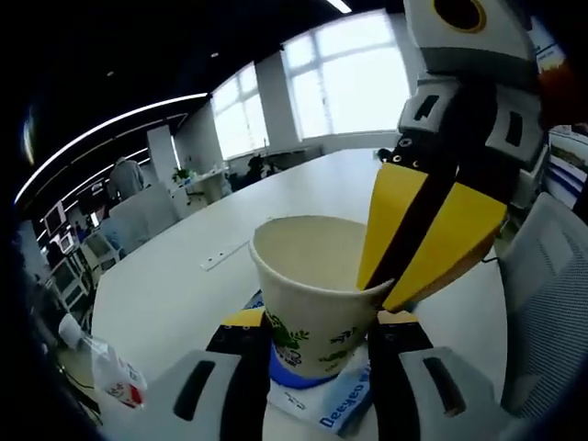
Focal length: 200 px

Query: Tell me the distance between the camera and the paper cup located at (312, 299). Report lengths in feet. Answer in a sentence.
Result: Measured from the camera, the paper cup located at (312, 299) is 0.2 ft away.
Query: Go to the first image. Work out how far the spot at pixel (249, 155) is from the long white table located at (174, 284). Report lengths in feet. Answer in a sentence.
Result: The vector from the spot at pixel (249, 155) to the long white table located at (174, 284) has a length of 8.9 ft.
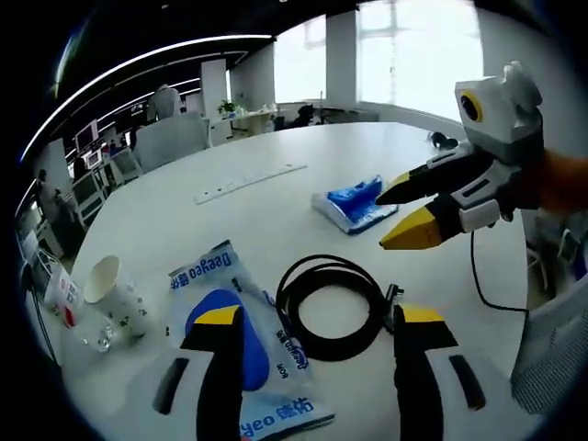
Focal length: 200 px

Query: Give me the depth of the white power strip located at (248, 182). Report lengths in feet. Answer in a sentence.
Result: The z-distance from the camera to the white power strip located at (248, 182) is 1.4 ft.
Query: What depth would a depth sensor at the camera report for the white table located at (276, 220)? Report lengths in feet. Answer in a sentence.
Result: Looking through the camera, the white table located at (276, 220) is about 1.0 ft away.
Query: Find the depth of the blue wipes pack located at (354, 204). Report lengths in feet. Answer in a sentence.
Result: From the viewpoint of this photo, the blue wipes pack located at (354, 204) is 1.0 ft away.
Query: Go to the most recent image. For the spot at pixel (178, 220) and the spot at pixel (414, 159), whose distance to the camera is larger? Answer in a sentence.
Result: Of the spot at pixel (178, 220) and the spot at pixel (414, 159), the camera is farther from the spot at pixel (414, 159).
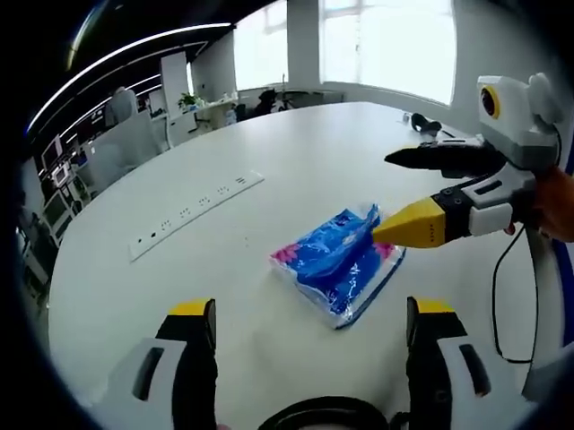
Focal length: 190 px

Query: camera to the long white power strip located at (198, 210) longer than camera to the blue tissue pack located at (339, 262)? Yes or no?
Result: yes
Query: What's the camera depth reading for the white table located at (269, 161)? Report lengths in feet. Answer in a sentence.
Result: The white table located at (269, 161) is at a depth of 1.4 ft.
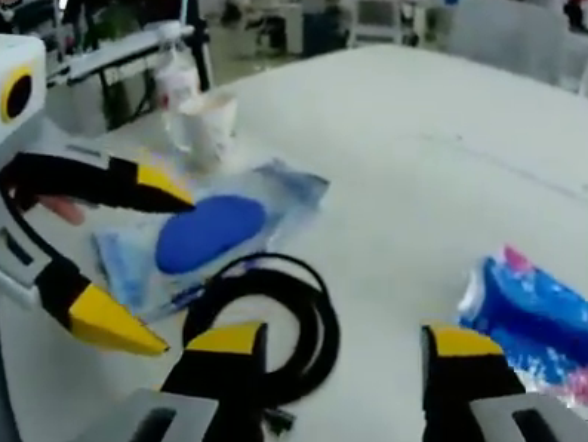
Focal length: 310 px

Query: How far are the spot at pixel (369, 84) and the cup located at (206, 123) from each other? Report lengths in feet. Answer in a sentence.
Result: The spot at pixel (369, 84) and the cup located at (206, 123) sit about 1.3 ft from each other.
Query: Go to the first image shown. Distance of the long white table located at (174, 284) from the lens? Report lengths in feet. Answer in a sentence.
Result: The range from the camera to the long white table located at (174, 284) is 1.2 ft.
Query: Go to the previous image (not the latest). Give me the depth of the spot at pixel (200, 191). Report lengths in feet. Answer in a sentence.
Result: From where the picture was taken, the spot at pixel (200, 191) is about 1.1 ft away.
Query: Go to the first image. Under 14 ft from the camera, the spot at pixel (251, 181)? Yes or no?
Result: yes
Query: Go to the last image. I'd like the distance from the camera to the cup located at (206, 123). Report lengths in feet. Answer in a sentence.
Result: The z-distance from the camera to the cup located at (206, 123) is 1.0 ft.
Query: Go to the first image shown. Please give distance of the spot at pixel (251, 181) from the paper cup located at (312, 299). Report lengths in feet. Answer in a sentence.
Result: Between the spot at pixel (251, 181) and the paper cup located at (312, 299), the distance is 9.0 ft.
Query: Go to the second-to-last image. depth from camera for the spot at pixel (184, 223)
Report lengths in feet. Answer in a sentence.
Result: The estimated depth of the spot at pixel (184, 223) from the camera is 0.9 ft.
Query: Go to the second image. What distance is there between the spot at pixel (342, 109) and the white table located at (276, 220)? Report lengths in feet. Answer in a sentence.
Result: The white table located at (276, 220) lies at a distance from the spot at pixel (342, 109) of about 8.7 ft.
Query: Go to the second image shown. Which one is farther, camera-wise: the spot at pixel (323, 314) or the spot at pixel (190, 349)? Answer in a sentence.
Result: Out of the spot at pixel (323, 314) and the spot at pixel (190, 349), the one further from the camera is the spot at pixel (323, 314).
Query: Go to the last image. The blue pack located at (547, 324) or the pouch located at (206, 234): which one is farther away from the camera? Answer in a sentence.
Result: Between the blue pack located at (547, 324) and the pouch located at (206, 234), the more distant from the lens is the pouch.
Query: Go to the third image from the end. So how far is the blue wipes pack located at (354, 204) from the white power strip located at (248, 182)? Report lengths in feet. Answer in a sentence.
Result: distance from the blue wipes pack located at (354, 204) to the white power strip located at (248, 182) is roughly 0.8 ft
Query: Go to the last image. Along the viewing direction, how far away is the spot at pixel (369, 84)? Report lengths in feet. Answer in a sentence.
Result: Relative to the camera, the spot at pixel (369, 84) sits at a depth of 1.9 ft.
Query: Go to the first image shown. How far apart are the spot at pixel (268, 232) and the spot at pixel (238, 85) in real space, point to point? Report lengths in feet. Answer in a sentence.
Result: Measured in 3D, the distance from the spot at pixel (268, 232) to the spot at pixel (238, 85) is 13.6 ft.
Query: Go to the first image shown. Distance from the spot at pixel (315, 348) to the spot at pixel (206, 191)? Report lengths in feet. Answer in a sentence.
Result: Going straight from the spot at pixel (206, 191) to the spot at pixel (315, 348) covers 15.0 ft.
